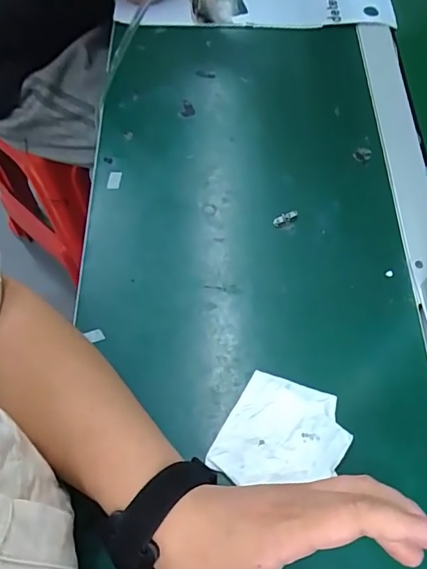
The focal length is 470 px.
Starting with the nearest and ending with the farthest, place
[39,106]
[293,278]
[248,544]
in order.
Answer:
1. [248,544]
2. [293,278]
3. [39,106]

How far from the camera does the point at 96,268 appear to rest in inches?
17.19

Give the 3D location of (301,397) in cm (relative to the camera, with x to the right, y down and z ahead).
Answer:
(7.0, 9.0, 36.0)

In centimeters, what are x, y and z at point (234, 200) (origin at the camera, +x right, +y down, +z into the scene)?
(2.3, -8.1, 47.0)

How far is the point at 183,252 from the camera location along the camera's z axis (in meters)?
0.441

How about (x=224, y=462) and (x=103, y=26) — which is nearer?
(x=224, y=462)

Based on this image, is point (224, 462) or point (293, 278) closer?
point (224, 462)

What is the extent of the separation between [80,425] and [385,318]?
264 millimetres

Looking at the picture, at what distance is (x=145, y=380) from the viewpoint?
37.7cm

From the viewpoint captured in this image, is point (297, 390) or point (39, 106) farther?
point (39, 106)

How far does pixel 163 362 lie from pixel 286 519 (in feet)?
0.645

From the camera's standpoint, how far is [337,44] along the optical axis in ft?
1.913

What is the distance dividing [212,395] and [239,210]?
187mm

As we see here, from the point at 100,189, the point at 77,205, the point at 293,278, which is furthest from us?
the point at 77,205

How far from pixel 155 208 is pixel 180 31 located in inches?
10.93

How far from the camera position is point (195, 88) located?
0.564 m

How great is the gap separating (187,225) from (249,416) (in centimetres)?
19.5

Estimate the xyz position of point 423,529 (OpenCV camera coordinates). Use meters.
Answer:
(0.096, 0.112, 0.196)

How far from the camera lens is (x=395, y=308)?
40.3 centimetres

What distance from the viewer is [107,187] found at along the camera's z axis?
1.575 ft

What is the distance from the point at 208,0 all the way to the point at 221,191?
0.309m

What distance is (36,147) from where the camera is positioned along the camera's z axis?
0.858 m

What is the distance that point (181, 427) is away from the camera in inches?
13.93
